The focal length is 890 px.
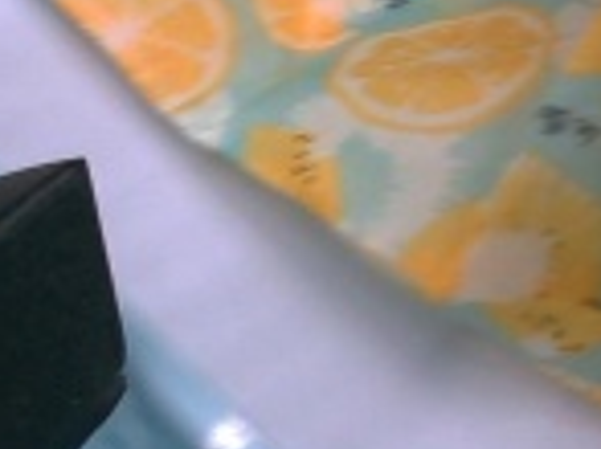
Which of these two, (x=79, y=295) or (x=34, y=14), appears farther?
(x=34, y=14)

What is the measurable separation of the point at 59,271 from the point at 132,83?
146 millimetres

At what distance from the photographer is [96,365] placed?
0.284ft

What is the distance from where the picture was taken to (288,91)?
0.22 meters

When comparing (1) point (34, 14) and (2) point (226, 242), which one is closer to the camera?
(2) point (226, 242)

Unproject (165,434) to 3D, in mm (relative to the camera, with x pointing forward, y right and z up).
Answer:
(118, -17, -27)

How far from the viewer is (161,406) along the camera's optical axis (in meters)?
0.10

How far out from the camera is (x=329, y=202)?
0.19 m

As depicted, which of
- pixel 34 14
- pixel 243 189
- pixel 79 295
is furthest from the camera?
pixel 34 14

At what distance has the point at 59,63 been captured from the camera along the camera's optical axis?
0.742 feet

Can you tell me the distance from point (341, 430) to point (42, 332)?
11.4 cm

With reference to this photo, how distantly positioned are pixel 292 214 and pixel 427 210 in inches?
1.48

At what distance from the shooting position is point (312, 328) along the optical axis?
0.20 m

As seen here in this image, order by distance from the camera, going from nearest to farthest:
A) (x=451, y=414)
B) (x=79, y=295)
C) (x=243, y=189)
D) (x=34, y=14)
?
(x=79, y=295), (x=451, y=414), (x=243, y=189), (x=34, y=14)

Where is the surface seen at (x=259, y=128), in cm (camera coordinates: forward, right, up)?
(20.9, -0.8, 2.2)

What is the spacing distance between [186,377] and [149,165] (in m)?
0.12

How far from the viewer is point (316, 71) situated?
21.8cm

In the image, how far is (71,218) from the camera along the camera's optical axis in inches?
3.30

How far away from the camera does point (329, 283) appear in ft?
0.65

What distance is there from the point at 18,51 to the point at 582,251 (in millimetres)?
140

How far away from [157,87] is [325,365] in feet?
0.25

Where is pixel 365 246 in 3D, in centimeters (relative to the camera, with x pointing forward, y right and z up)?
(17.9, 1.4, -0.5)

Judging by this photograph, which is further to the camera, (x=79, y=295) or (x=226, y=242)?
(x=226, y=242)
